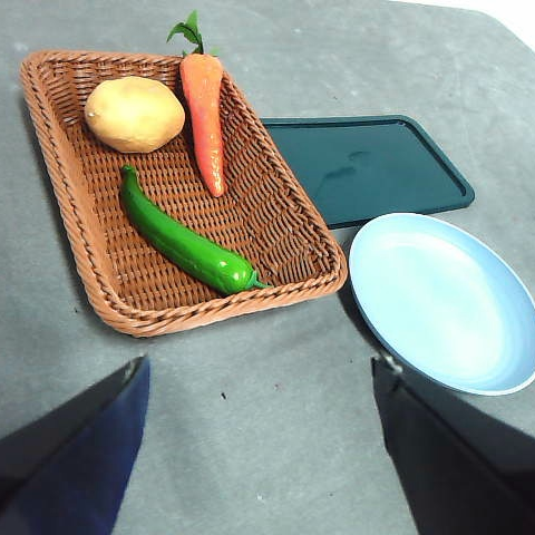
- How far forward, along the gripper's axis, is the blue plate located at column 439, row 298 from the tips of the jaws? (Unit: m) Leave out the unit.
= 0.331
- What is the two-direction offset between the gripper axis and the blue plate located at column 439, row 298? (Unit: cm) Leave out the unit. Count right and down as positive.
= (+16.9, +12.6)
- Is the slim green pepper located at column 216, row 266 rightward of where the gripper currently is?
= No.
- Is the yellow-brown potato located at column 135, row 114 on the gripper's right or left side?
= left
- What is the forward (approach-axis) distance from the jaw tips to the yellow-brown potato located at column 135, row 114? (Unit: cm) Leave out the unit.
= 32.1
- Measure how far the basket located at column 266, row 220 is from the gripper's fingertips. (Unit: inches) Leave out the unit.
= 12.3
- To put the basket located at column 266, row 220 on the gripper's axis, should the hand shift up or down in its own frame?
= down
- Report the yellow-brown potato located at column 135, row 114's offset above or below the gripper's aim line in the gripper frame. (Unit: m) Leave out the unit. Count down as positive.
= -0.044
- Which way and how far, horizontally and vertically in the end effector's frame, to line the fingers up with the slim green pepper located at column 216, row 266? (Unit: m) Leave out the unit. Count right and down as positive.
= (-0.034, +0.057)
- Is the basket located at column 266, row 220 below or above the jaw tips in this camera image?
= Above.
